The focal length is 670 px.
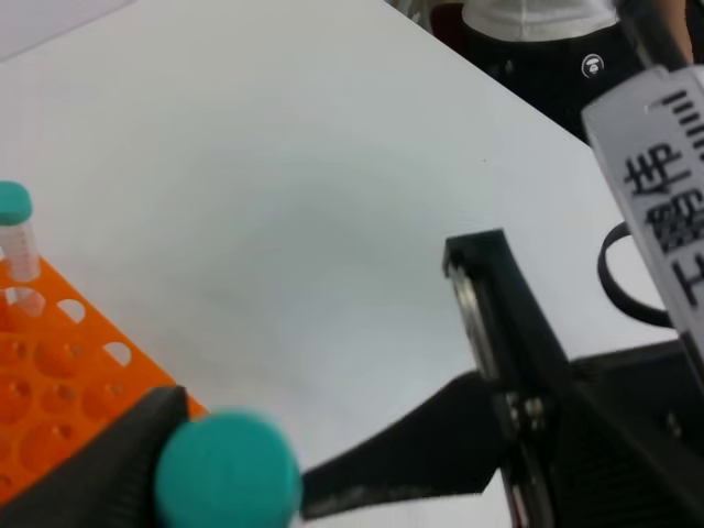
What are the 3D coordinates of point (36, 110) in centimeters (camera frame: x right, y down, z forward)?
(-23.1, -11.3, 48.4)

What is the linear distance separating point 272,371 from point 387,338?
0.279ft

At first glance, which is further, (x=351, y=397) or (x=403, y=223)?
(x=403, y=223)

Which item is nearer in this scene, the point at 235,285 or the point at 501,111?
the point at 235,285

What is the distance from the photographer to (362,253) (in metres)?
0.49

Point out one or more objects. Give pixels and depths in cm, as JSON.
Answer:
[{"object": "rack", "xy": [43, 386], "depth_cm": 32.7}]

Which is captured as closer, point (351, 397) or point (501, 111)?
point (351, 397)

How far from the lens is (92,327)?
1.148ft

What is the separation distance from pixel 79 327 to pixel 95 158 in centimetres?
17.0

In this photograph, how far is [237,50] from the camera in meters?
0.58

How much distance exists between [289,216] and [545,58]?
72.7 cm

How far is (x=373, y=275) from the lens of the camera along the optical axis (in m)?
0.48

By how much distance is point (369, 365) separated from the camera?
1.444 feet

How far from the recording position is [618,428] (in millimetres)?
96

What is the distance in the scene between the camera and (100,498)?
0.268 feet

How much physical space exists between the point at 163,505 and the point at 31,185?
415mm

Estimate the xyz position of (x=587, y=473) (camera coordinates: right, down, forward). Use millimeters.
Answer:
(32, 29, 95)

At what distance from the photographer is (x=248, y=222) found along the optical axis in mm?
480
